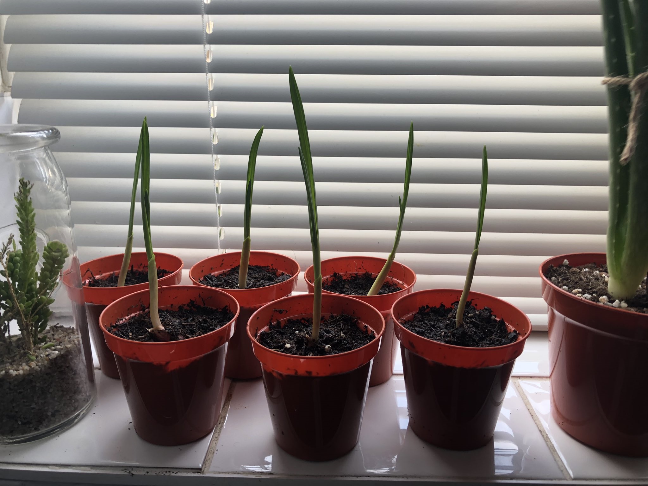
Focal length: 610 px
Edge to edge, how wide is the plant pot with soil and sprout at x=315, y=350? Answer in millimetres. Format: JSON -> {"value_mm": 81}
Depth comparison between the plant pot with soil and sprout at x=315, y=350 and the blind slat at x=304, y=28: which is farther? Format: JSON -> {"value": "blind slat"}
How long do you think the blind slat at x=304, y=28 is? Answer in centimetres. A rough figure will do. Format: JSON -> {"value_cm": 49}
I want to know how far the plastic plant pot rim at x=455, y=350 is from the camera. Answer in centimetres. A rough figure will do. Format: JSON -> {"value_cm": 40}
